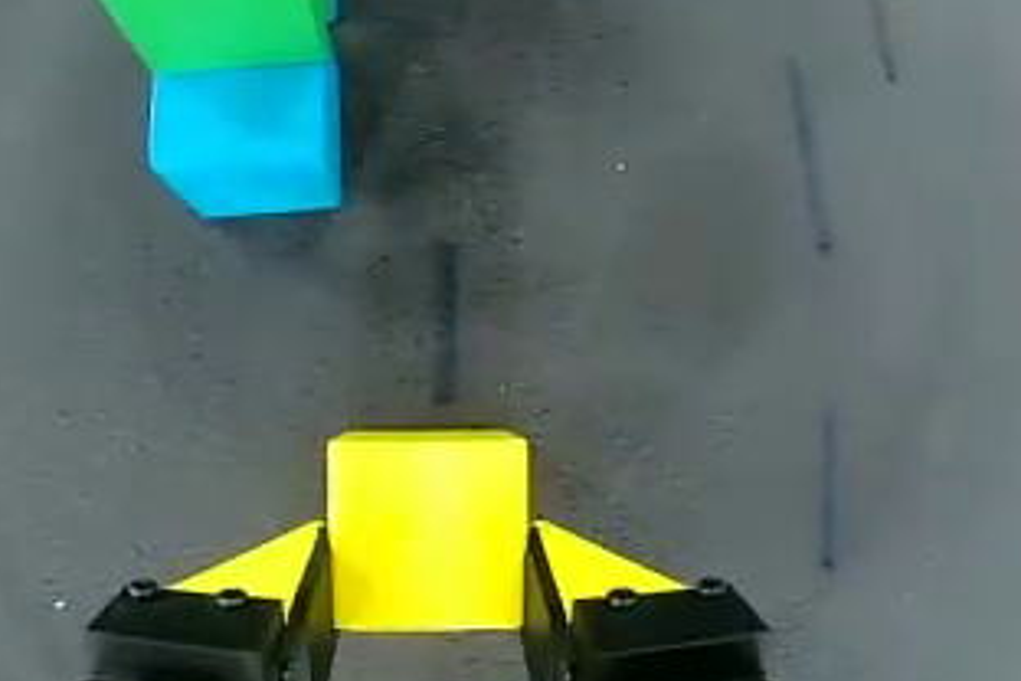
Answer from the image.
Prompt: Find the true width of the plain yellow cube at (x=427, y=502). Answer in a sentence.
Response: From the image, the width of the plain yellow cube at (x=427, y=502) is estimated at 2.9cm.

